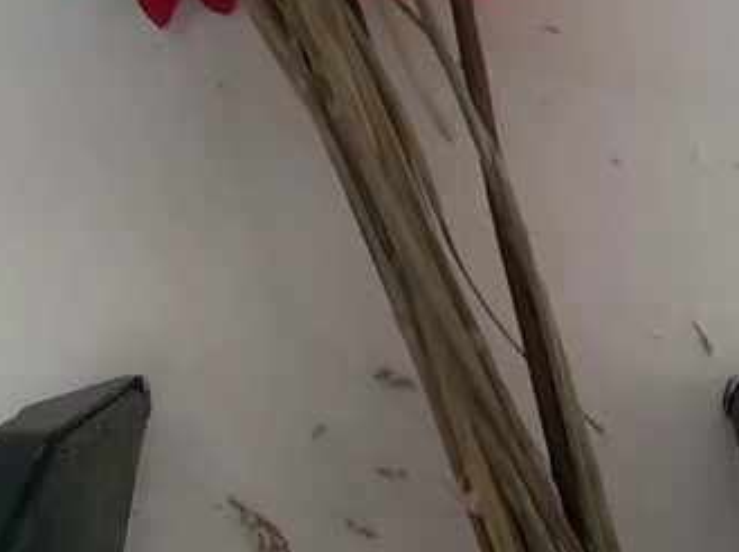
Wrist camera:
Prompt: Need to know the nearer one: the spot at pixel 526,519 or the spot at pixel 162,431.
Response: spot at pixel 526,519

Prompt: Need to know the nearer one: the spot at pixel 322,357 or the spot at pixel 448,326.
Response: spot at pixel 448,326

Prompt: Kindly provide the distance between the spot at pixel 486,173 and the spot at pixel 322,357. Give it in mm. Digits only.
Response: 30

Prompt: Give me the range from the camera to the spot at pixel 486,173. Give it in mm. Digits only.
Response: 98

